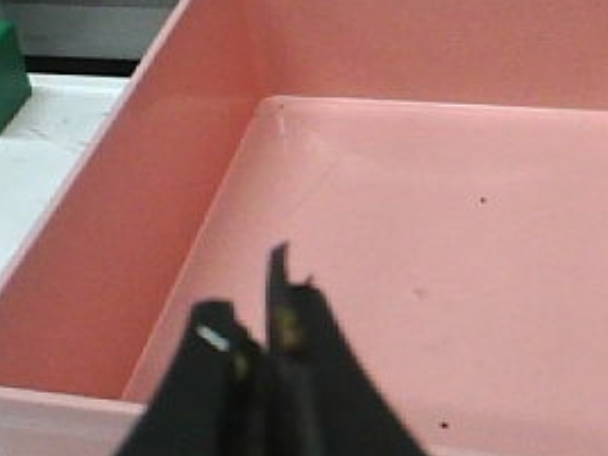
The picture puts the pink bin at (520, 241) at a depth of 51 centimetres.
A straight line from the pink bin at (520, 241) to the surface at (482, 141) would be 8 centimetres long.
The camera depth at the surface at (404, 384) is 46 centimetres.
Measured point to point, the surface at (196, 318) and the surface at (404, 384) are 36 centimetres apart.
